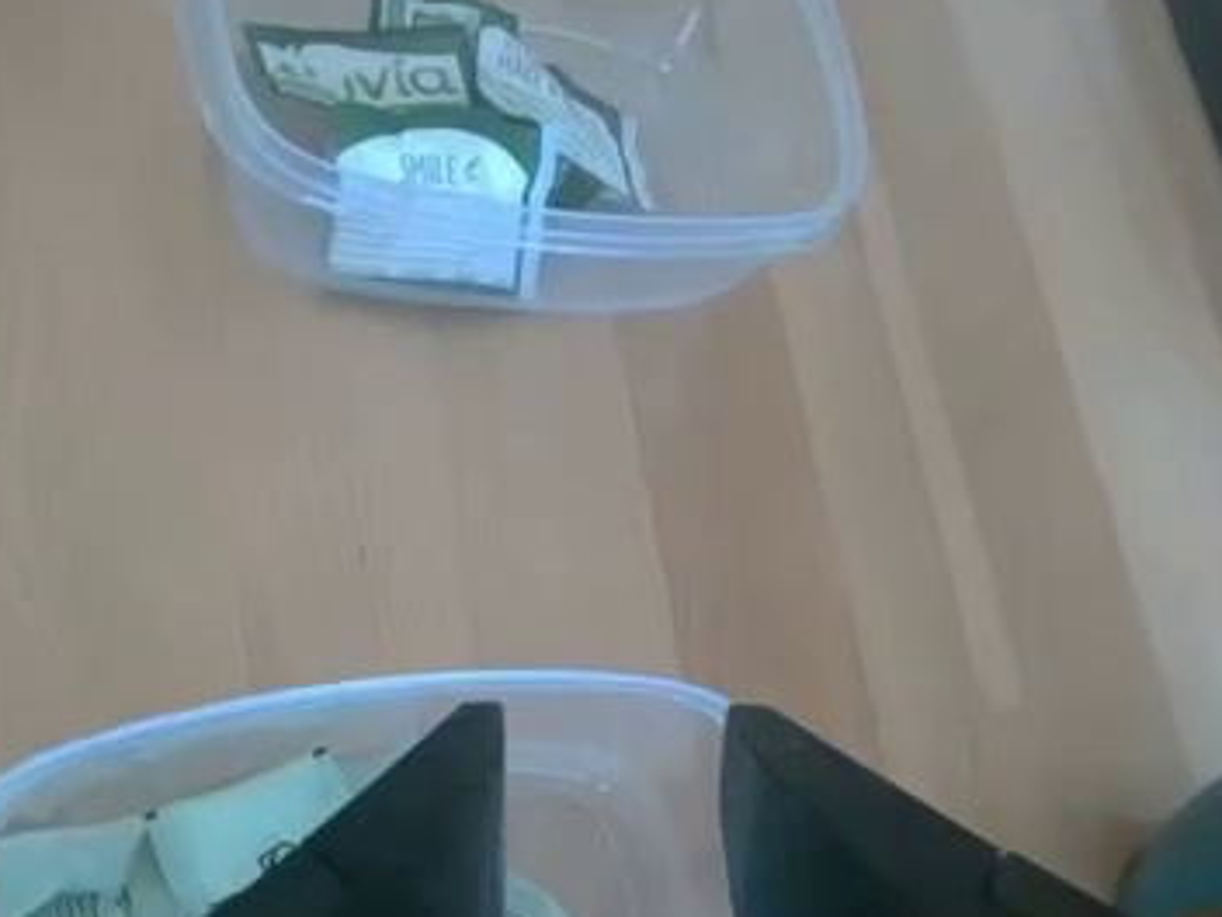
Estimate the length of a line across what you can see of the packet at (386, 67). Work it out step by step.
True size ~ 4.7 cm
Edges: (262, 67), (473, 67)
Apparent size = 473 - 262 = 211 px
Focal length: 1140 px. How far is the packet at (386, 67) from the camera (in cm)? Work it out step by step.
Depth = focal length * true size / apparent size = 1140 * 4.7 / 211 = 25.4 cm
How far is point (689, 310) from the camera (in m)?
0.282
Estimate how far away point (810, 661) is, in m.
0.262
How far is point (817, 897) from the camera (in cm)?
8.2
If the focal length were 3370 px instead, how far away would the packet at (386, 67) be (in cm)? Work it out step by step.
Depth = focal length * true size / apparent size = 3370 * 4.7 / 211 = 75.1 cm
